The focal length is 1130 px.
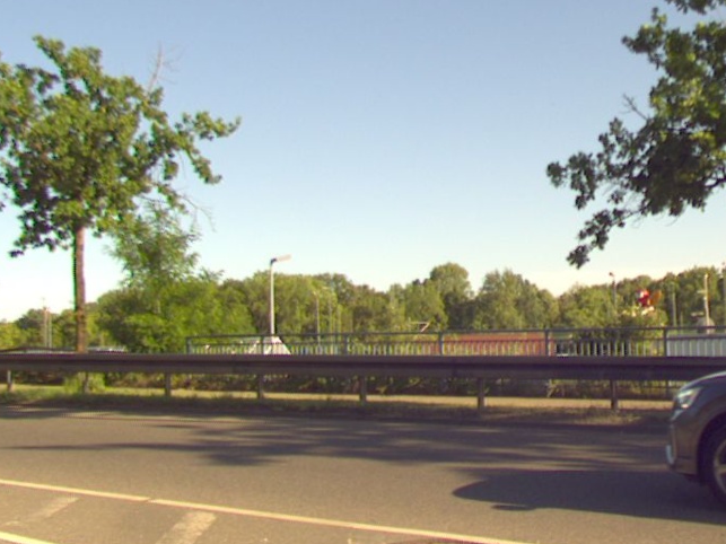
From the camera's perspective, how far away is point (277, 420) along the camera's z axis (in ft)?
50.2

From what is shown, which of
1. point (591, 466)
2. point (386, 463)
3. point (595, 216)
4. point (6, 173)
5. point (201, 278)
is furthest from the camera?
point (201, 278)

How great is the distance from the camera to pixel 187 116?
21.7 metres

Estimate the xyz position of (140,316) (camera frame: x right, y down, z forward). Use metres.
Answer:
(-4.62, 0.92, 24.84)

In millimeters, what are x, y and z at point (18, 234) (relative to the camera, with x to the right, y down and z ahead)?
(-6568, -701, 23051)

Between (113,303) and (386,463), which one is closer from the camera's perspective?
(386,463)

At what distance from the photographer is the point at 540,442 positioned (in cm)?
1179

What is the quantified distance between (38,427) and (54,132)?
541 cm

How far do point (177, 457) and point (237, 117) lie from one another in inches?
442

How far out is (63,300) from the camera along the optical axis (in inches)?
828

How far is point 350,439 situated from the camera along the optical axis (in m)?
12.7

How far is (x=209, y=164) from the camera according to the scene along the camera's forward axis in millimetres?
22289

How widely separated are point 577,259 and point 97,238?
511 inches

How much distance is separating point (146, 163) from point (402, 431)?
1037 centimetres

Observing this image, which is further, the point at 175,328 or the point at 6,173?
the point at 175,328

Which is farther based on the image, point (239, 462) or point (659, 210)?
point (659, 210)

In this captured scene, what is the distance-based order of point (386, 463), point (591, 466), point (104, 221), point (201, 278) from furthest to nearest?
point (201, 278) → point (104, 221) → point (386, 463) → point (591, 466)

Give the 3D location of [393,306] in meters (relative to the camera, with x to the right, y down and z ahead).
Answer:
(0.64, 0.66, 22.08)

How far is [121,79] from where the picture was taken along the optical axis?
21125 millimetres

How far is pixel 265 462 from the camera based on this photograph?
11.3 meters

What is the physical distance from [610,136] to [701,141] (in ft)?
4.46

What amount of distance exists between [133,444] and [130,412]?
4.60m

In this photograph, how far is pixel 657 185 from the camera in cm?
1417
